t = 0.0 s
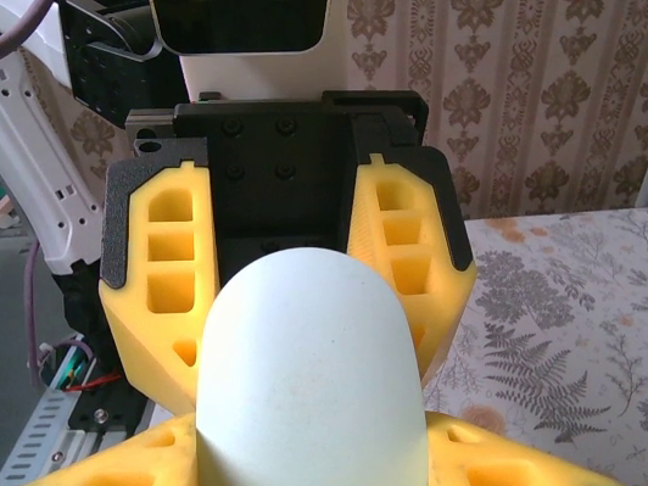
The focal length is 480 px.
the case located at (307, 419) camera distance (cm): 7.6
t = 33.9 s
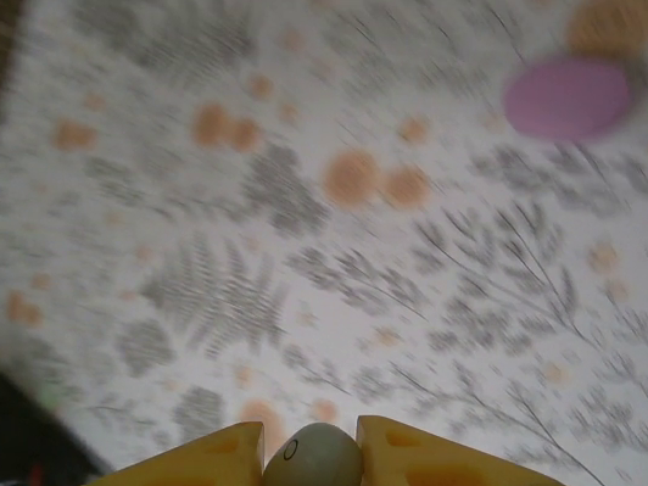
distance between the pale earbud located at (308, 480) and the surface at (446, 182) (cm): 25.1
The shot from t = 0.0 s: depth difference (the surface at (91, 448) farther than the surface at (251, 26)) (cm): 31.7
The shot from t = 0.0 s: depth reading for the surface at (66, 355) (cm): 54.8
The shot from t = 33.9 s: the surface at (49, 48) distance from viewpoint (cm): 54.6
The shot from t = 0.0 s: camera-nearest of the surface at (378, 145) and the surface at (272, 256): surface at (272, 256)
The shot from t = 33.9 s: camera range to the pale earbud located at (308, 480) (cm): 7.8
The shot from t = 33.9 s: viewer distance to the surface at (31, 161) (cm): 54.0
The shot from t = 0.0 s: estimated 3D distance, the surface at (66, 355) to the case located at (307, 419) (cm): 57.2
